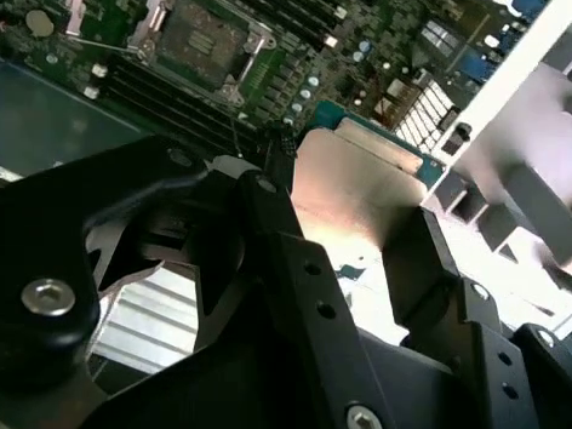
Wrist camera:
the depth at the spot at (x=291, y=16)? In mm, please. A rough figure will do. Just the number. 376
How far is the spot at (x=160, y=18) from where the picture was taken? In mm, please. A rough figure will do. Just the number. 376
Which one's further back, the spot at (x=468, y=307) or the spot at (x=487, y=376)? spot at (x=468, y=307)
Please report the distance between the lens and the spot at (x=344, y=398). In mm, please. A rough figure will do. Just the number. 66
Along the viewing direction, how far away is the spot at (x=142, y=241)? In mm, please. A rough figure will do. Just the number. 108
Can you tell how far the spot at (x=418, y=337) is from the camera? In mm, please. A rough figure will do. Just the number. 121
